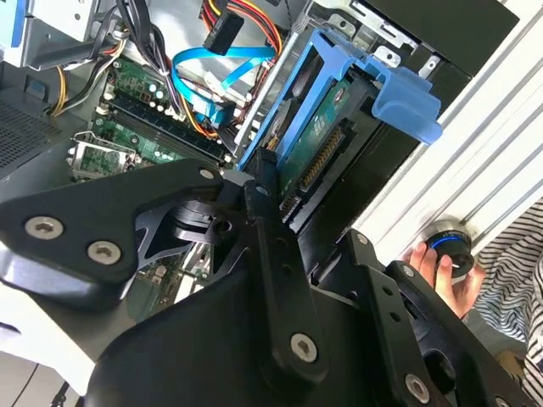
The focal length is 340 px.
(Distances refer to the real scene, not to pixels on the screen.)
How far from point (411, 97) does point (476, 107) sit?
34.4cm

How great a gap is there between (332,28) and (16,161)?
11.38 inches

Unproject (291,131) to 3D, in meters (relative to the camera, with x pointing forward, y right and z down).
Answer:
(0.148, 0.009, -0.031)

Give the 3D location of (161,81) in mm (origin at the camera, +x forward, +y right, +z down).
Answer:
(354, -114, -127)

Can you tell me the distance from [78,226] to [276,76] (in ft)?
0.620

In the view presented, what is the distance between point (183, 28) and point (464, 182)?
38.2 centimetres

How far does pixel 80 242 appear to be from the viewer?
65mm

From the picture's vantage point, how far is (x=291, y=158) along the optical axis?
0.463 feet

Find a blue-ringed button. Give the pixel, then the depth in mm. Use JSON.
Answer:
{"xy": [449, 242], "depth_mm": 438}

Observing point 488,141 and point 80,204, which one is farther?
point 488,141

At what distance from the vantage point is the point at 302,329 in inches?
2.64

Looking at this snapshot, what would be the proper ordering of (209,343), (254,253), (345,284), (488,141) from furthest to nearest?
1. (488,141)
2. (345,284)
3. (254,253)
4. (209,343)

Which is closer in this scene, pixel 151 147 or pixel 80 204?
pixel 80 204

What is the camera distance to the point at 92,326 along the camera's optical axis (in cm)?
6.2

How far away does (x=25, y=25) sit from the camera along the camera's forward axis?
0.206 m

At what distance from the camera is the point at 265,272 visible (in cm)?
7.7

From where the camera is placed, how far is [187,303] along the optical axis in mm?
69

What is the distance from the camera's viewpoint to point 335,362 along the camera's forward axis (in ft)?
0.234
